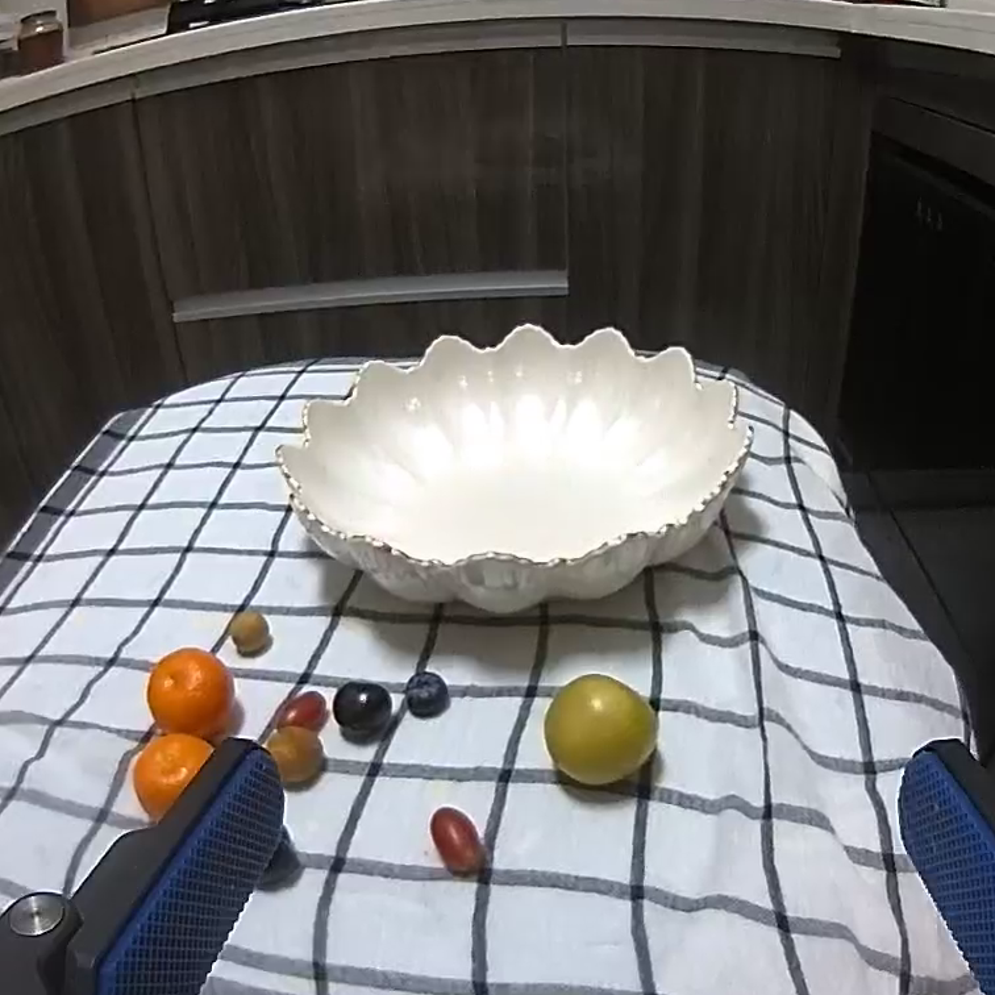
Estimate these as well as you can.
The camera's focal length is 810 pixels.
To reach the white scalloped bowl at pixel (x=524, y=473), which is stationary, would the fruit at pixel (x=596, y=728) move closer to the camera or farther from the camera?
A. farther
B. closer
A
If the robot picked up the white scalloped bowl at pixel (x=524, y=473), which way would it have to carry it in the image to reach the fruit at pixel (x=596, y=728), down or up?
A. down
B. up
A
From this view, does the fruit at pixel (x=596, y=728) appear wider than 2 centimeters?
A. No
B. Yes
B
